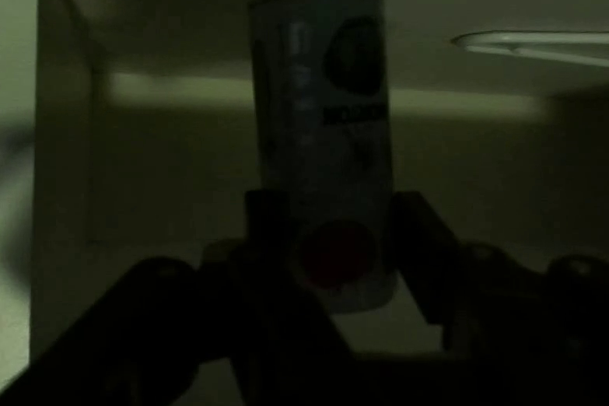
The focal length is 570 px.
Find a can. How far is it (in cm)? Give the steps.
Location: (318, 40)
Edge pixels: (259, 152), (390, 146)
Apparent size = sqrt((390 - 259)**2 + (152 - 146)**2) = 131 px
Real size ~ 3.7 cm
Depth = focal length * real size / apparent size = 570 * 3.7 / 131 = 16.1 cm
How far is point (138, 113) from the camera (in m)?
0.57
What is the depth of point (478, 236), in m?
0.64
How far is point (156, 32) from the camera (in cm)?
35.0
